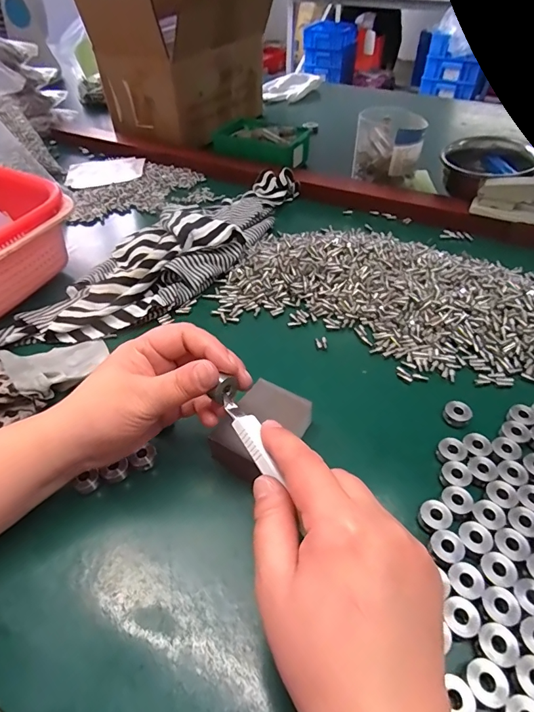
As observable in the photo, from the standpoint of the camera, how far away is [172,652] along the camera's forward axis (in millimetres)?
225

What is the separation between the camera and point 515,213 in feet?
1.675

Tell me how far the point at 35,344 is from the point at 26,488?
0.195 metres

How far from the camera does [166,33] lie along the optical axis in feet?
2.175

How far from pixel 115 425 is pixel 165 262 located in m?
0.242

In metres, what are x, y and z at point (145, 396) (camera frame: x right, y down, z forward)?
(-0.073, 0.025, 0.246)

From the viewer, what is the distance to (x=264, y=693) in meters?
0.212

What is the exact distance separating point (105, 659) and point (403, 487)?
8.28 inches

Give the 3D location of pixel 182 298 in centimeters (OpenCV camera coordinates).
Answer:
(-8.9, -6.0, 43.1)

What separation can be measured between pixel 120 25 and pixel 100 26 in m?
0.040

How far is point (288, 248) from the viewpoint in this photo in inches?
18.74

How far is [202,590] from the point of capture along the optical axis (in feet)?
0.812

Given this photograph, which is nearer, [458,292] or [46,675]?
[46,675]

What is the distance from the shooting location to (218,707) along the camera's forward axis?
208 mm

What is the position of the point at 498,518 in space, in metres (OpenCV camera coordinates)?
(0.149, 0.105, 0.266)

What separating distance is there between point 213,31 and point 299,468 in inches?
29.89

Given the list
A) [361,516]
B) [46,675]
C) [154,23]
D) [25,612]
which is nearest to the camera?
[361,516]

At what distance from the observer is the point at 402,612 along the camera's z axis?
0.527 ft

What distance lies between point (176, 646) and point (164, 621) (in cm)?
1.4

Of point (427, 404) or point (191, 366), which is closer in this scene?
point (191, 366)

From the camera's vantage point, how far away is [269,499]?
8.17 inches

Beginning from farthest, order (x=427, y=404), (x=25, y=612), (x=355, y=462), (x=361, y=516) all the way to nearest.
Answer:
(x=427, y=404)
(x=355, y=462)
(x=25, y=612)
(x=361, y=516)

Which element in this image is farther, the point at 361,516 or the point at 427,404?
the point at 427,404
